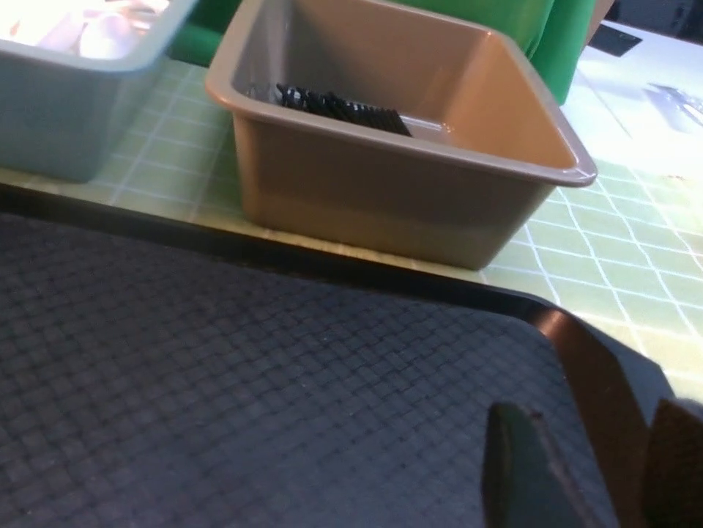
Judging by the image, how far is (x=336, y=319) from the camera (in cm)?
36.7

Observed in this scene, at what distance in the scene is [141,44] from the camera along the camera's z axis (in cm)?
39.4

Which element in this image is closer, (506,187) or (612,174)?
(506,187)

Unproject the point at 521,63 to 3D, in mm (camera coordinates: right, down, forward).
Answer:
(138, -163, 545)

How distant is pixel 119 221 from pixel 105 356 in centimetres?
10.3

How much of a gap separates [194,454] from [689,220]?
0.499 metres

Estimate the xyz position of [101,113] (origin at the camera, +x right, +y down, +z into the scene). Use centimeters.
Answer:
(-14.4, -8.7, 38.7)

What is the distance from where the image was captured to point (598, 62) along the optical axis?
1.037 metres

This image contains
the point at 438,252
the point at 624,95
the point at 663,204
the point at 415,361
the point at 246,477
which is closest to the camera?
the point at 246,477

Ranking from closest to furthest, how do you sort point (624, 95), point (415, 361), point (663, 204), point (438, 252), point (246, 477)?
point (246, 477) < point (415, 361) < point (438, 252) < point (663, 204) < point (624, 95)

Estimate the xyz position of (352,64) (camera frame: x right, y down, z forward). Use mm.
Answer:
(1, -184, 617)

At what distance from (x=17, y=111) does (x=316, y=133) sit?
172 mm

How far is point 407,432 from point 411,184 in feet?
0.485

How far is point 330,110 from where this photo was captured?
601 millimetres

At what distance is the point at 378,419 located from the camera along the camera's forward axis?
31.3cm

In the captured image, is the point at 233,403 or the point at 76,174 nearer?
the point at 233,403

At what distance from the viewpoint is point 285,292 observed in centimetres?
37.6

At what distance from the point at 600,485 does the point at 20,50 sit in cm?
35.9

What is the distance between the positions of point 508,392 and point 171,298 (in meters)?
0.184

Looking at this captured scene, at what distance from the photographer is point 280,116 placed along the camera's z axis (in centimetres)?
35.3

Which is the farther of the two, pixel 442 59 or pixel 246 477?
pixel 442 59

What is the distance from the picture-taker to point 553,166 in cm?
41.9

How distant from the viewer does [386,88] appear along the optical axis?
0.628 m
